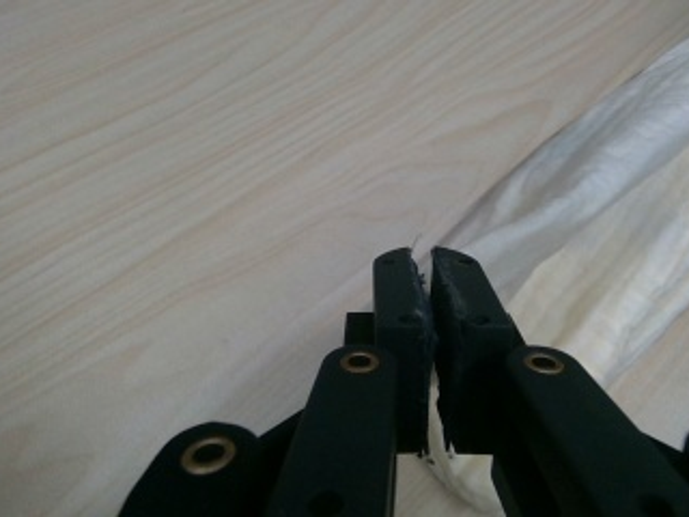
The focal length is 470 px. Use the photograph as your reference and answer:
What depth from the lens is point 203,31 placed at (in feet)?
0.86

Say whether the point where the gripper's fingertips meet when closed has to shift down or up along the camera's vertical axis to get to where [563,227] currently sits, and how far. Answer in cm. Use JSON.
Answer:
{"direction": "up", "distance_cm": 2.0}

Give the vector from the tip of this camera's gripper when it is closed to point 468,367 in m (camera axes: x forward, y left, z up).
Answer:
(-0.034, -0.003, -0.011)

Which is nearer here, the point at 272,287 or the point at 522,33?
the point at 272,287

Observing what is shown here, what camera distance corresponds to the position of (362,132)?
220mm

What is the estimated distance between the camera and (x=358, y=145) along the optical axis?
216 millimetres

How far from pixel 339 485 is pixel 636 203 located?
0.20m

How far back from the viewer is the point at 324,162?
211 millimetres

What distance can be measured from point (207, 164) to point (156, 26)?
11.0cm

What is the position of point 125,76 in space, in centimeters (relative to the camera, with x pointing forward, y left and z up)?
(24.6, 11.0, 9.2)

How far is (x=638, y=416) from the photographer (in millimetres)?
150

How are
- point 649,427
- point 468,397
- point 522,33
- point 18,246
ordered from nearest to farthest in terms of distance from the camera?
point 468,397 → point 649,427 → point 18,246 → point 522,33

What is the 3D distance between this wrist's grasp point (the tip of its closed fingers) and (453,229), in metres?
0.09

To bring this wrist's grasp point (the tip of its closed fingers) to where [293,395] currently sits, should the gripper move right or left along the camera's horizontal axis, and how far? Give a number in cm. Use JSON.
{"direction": "left", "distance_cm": 3.5}

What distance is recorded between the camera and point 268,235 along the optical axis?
193 millimetres

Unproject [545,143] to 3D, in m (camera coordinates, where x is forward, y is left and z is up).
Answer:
(0.212, -0.095, 0.054)

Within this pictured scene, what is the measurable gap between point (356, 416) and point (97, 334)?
144mm

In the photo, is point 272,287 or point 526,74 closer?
point 272,287

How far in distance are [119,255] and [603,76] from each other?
249mm

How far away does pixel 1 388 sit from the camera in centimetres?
16.7

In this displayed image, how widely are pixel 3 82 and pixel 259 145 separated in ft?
0.45

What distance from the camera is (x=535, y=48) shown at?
0.25 meters

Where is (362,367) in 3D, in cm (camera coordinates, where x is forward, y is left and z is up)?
(7.4, -0.3, -1.7)

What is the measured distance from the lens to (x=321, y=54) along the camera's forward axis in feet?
0.82

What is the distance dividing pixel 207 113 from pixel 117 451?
15.2 cm

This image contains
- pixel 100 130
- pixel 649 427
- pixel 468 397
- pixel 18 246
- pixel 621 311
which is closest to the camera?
pixel 468 397

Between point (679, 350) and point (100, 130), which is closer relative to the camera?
point (679, 350)
